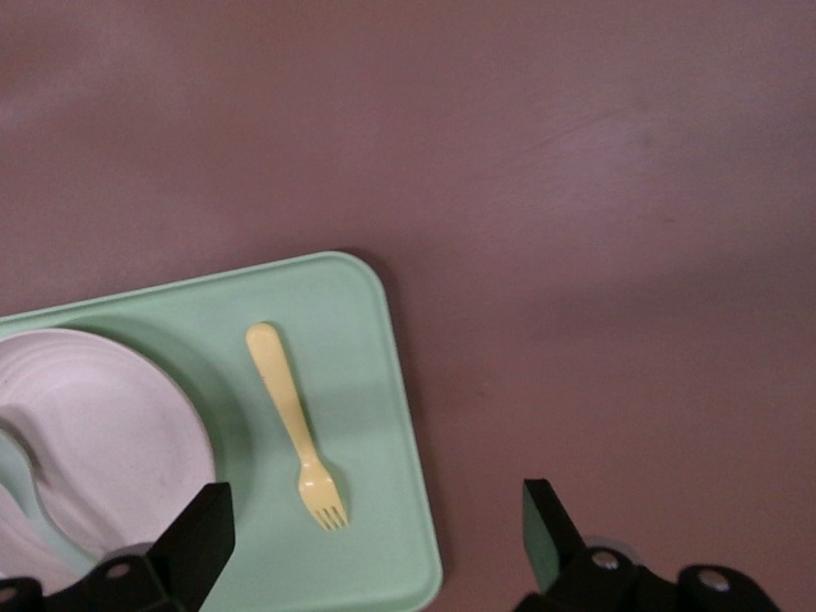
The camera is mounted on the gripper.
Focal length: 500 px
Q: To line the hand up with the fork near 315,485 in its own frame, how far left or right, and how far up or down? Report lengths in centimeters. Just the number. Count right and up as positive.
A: -5.4, -8.4
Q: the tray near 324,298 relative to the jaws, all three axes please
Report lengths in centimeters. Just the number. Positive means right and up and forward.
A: -4.4, +4.7, +16.4
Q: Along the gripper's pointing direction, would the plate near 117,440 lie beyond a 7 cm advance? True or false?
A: True
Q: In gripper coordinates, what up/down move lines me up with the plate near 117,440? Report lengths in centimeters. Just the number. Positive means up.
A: -5.4
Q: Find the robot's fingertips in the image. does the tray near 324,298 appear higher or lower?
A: Higher
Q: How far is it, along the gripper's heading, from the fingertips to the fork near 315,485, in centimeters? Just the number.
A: 17.1
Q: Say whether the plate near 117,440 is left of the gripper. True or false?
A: True
